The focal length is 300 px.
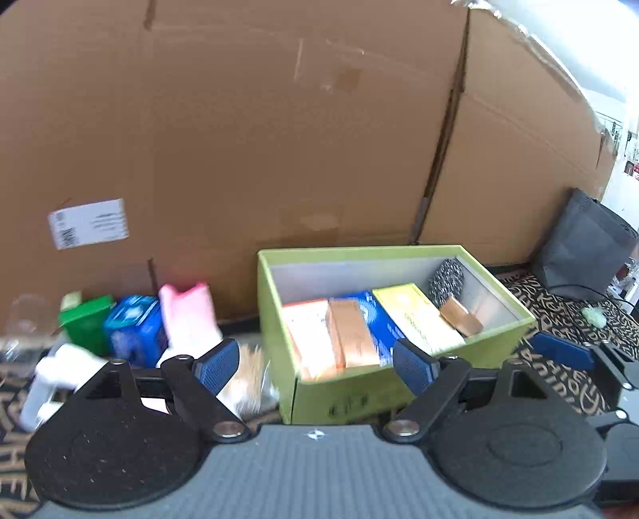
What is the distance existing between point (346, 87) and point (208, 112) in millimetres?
133

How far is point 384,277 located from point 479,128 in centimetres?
24.8

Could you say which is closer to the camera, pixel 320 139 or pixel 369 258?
pixel 320 139

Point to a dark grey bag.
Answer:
(583,248)

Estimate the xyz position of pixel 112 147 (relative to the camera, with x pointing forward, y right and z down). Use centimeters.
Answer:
(19.5, -17.5, -10.5)

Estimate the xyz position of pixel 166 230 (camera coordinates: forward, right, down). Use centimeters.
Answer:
(25.9, -14.4, -3.8)

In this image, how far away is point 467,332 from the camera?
1.008ft

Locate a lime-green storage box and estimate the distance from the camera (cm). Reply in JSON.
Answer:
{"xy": [499, 339], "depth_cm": 25.2}

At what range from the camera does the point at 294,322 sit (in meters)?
0.288

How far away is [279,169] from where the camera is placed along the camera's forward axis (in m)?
0.274

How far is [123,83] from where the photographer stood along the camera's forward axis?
16.9cm

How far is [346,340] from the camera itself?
0.260 metres

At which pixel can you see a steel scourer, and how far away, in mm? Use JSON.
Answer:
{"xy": [447, 280], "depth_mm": 382}

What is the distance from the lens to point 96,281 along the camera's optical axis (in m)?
0.250

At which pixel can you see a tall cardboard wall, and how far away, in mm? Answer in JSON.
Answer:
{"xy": [280, 140], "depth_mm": 257}

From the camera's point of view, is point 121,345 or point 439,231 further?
point 439,231

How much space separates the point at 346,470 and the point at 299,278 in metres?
0.273

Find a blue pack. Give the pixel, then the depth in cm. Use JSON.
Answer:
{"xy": [134, 327], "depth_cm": 22.9}

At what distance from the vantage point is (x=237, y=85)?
8.35 inches

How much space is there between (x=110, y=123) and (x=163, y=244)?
5.09 inches

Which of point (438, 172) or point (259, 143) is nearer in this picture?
point (259, 143)

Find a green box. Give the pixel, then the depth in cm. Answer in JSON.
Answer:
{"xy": [86, 319], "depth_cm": 22.3}

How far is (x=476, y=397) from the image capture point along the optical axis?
0.264 feet
